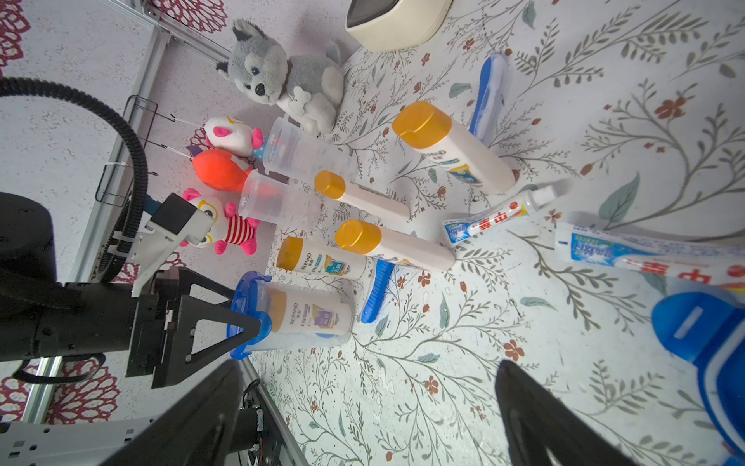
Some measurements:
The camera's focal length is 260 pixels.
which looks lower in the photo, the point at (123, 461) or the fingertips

the point at (123, 461)

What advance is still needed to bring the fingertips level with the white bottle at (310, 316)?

approx. 183 millimeters

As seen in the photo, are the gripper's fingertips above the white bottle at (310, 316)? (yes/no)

no

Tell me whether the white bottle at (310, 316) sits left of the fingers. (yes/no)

yes

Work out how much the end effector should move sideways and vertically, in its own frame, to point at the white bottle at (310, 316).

left by 76 millimeters, then down by 150 millimeters

